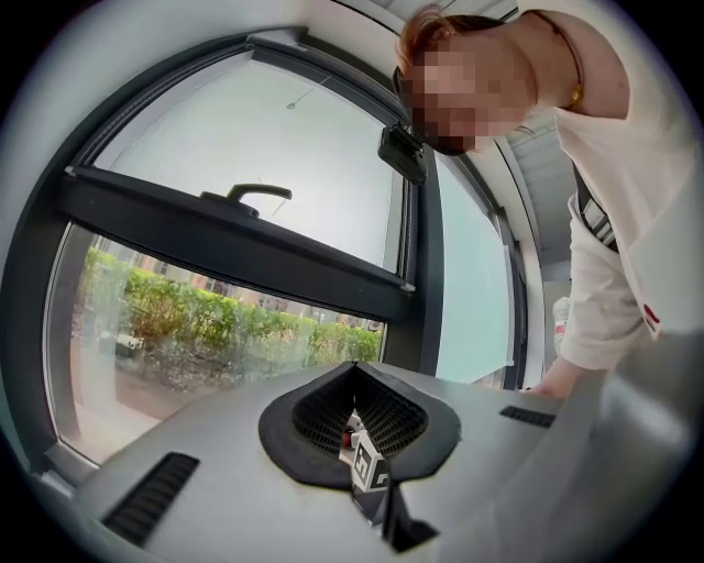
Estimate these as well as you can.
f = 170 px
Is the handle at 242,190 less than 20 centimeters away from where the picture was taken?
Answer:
No
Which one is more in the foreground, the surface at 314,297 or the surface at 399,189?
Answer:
surface at 314,297
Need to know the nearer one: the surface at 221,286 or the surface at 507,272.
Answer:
surface at 221,286
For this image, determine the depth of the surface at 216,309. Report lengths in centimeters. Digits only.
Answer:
25.7
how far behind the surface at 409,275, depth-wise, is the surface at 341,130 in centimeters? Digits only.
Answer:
7.0
